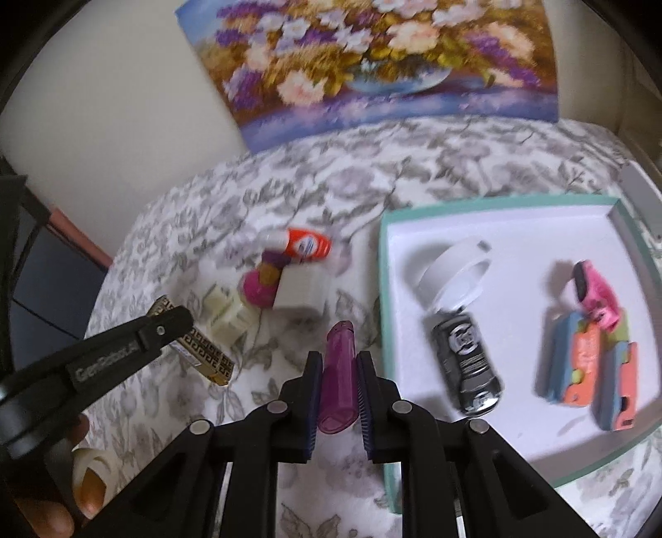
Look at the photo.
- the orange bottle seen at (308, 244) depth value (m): 0.23
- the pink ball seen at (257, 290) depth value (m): 0.22
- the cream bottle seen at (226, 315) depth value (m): 0.23
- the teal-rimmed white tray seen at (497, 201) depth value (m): 0.18
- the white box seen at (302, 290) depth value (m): 0.21
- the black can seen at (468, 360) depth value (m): 0.14
